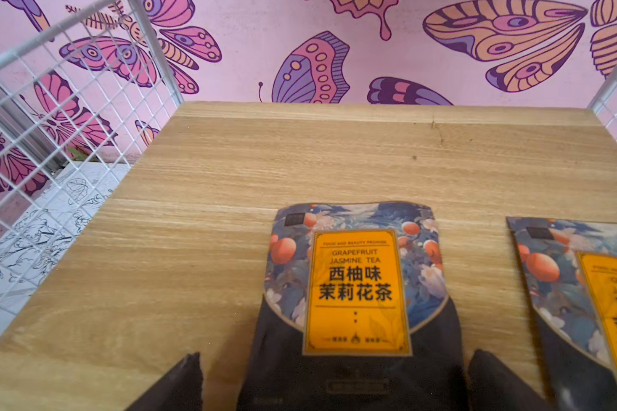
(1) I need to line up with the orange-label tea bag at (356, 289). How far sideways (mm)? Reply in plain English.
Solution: My estimate is 7 mm right.
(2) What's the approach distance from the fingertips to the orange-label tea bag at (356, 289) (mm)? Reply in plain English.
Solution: The orange-label tea bag at (356, 289): 24 mm.
